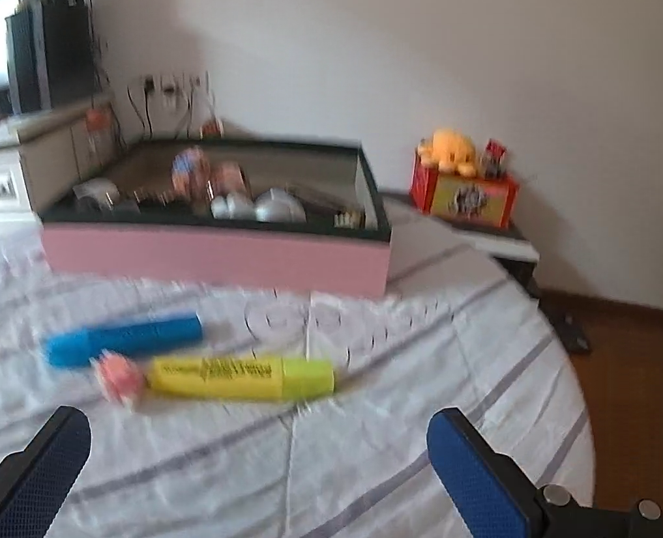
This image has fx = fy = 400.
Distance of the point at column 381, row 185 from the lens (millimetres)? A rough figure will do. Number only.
1411
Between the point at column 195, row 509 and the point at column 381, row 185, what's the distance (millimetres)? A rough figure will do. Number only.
1349
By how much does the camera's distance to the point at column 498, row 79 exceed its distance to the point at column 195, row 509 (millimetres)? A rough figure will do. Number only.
1058
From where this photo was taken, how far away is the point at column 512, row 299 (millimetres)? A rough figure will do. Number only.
320
